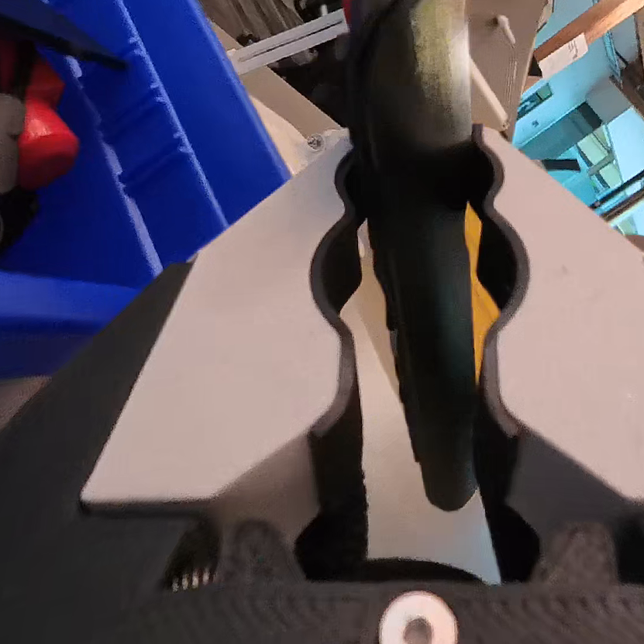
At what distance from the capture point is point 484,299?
501 mm

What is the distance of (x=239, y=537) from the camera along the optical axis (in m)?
0.07

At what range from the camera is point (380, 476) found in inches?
14.72

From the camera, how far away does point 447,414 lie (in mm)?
141

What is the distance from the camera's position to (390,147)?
4.11 inches

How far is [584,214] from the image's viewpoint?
0.10 meters

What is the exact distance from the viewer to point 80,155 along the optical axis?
226 millimetres

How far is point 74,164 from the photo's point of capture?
0.23 m

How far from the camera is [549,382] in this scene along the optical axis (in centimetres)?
7.4
